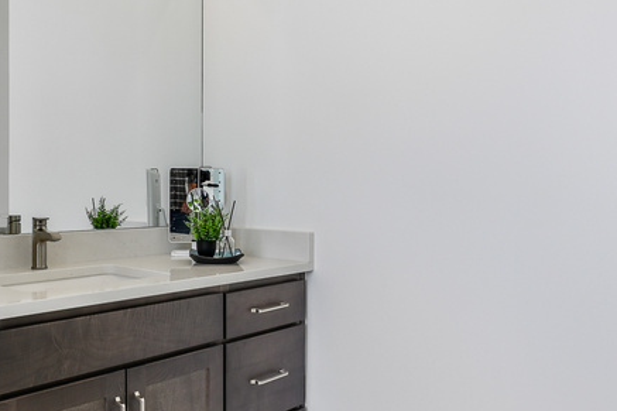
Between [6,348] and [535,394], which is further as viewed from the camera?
[535,394]

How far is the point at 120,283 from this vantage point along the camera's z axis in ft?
5.77

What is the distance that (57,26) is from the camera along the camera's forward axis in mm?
2024

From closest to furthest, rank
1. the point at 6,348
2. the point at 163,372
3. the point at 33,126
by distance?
the point at 6,348 < the point at 163,372 < the point at 33,126

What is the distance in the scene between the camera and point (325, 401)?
2.11 meters

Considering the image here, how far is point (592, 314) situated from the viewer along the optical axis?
1.60 meters

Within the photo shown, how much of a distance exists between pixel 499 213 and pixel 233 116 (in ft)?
3.51

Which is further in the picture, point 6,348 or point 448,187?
point 448,187

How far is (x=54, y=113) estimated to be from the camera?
2017mm

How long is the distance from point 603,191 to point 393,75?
0.68 meters

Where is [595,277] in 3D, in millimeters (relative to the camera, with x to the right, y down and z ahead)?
(700, 176, 1598)

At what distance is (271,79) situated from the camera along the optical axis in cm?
222

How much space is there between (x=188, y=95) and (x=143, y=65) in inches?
8.5

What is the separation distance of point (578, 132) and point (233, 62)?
126 centimetres

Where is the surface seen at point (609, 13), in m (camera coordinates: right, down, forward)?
(0.72, -0.47, 1.56)

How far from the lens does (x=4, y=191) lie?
6.14 ft

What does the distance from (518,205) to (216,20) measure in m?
1.36

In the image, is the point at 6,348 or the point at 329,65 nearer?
the point at 6,348

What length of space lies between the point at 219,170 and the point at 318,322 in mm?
682

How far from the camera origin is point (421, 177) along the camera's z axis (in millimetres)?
1867

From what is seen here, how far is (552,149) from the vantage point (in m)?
1.65

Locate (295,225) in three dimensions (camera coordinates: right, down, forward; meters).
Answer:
(-0.05, 0.07, 2.17)

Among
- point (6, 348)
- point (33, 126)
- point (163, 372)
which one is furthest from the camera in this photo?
point (33, 126)
